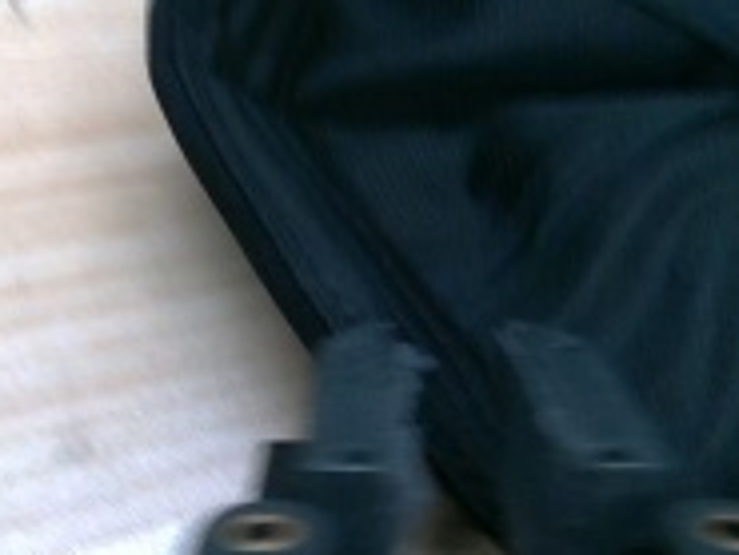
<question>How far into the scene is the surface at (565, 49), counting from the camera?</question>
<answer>17 cm</answer>
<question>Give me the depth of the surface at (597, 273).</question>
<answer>15 cm</answer>
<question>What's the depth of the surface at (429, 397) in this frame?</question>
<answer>11 cm</answer>
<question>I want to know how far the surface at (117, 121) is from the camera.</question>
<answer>16 cm</answer>
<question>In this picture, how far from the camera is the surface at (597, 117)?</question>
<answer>17 cm</answer>
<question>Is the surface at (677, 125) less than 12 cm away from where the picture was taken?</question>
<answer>no</answer>
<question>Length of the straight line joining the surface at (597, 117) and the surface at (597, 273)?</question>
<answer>4 cm</answer>
